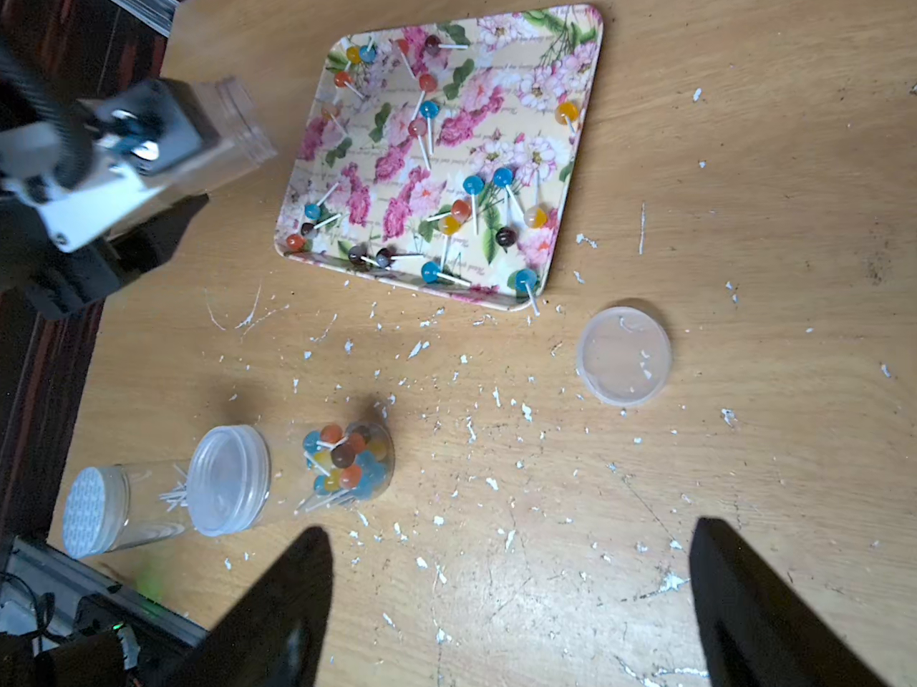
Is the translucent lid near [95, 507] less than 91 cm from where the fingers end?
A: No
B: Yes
B
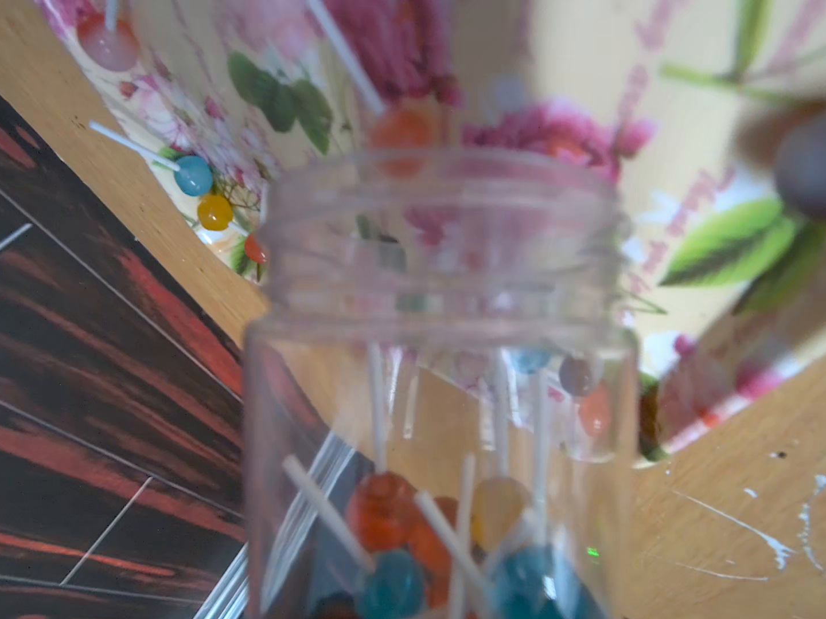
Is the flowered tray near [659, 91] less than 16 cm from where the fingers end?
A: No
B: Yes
B
